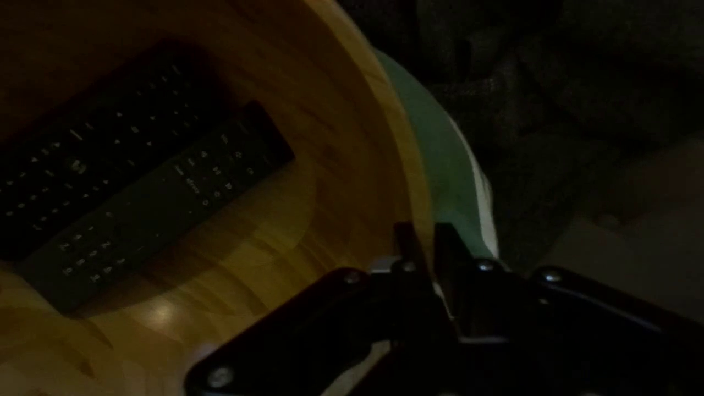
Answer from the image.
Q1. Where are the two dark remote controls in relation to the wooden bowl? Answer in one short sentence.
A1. The two remote controls are in the wooden bowl.

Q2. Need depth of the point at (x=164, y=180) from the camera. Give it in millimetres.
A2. about 223 mm

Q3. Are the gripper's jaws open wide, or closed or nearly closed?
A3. Closed or nearly closed

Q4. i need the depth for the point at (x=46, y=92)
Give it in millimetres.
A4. about 205 mm

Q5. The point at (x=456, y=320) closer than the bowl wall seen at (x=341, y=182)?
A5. yep

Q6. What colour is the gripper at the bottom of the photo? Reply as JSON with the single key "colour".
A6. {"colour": "black"}

